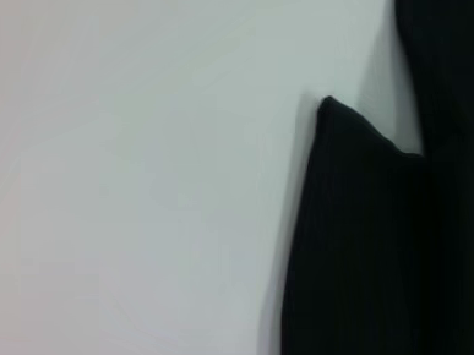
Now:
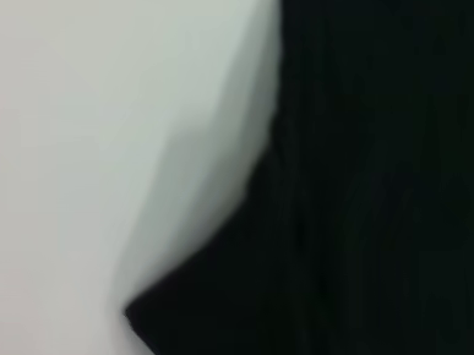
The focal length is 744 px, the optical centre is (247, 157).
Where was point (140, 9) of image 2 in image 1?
[282, 48]
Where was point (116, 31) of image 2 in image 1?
[267, 67]
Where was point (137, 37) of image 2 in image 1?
[283, 71]
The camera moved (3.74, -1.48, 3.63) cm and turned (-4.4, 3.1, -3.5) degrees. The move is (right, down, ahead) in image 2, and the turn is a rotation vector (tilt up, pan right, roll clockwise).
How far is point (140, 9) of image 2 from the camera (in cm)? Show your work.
In image 1: (282, 48)
Lens distortion: small
With the camera's turn undone = (282, 48) rotated by (4.4, -3.1, 3.5) degrees = (250, -10)
Parallax in x = 250 - 140 = 110 px
Pixels from centre = 250 - 247 = 3 px
Depth = (focal length * move right - pixels from centre * move ahead) / parallax = (744 * 3.74 - 3 * 3.63) / 110 = (2782.56 - 10.89) / 110 = 2771.67 / 110 = 25.2 cm
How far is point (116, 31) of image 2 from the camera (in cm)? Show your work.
In image 1: (267, 67)
Lens distortion: small
With the camera's turn undone = (267, 67) rotated by (4.4, -3.1, 3.5) degrees = (234, 9)
Parallax in x = 234 - 116 = 118 px
Pixels from centre = 234 - 247 = -13 px
Depth = (focal length * move right - pixels from centre * move ahead) / parallax = (744 * 3.74 - (-13) * 3.63) / 118 = (2782.56 - (-47.19)) / 118 = 2829.75 / 118 = 24.0 cm
